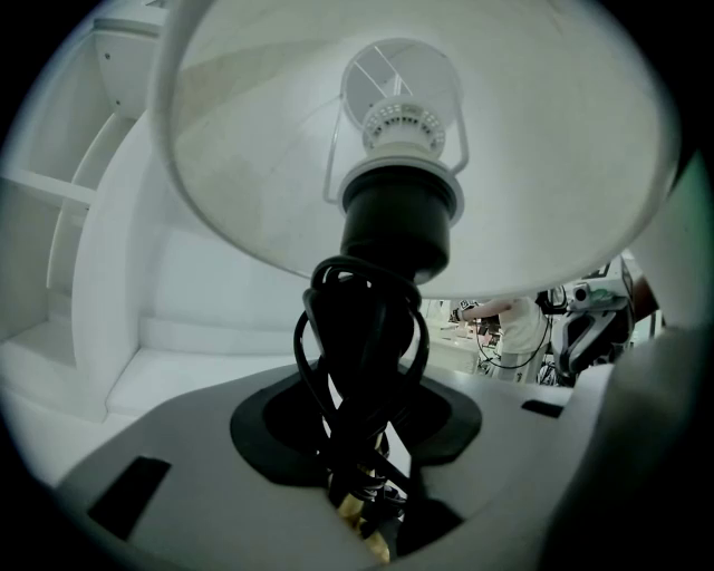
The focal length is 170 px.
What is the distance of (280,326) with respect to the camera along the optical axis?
1.480ft

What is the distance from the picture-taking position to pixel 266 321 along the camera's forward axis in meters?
0.421

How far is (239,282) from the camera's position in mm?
368

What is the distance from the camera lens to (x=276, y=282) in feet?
1.444

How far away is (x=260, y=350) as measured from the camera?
39.1 centimetres

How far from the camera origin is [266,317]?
421 millimetres

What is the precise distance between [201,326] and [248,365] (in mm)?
140

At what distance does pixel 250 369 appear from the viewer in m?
0.310

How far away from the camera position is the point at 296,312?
0.487 m

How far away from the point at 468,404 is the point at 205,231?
49.2cm

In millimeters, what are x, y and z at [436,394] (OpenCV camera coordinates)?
(35, 49, 62)

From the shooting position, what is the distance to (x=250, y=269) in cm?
38.8

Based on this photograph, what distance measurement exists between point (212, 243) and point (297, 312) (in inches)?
11.63

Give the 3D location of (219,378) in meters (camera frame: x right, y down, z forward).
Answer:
(-0.258, 0.181, 0.238)

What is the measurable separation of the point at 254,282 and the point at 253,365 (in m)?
0.204

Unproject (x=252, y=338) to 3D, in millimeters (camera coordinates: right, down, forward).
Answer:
(-265, 143, 378)

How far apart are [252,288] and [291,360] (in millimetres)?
219
